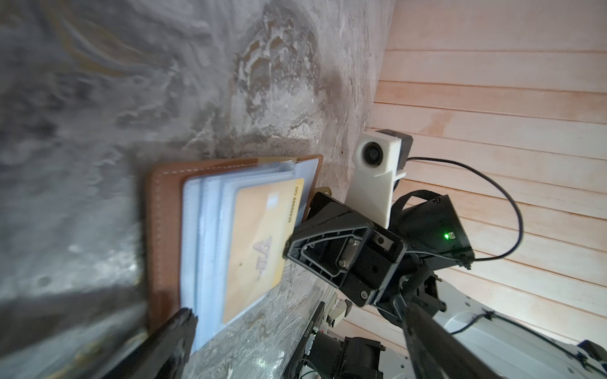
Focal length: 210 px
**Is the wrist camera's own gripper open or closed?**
Open

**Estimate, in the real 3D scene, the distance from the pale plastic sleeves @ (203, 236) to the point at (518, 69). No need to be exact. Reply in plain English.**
About 74 cm.

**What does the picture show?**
A black robot arm with a small white-mounted camera reaches toward a brown-covered card holder with a yellowish card on a mottled grey surface, with pale wooden boards behind.

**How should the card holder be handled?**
Gently, gripping its edge

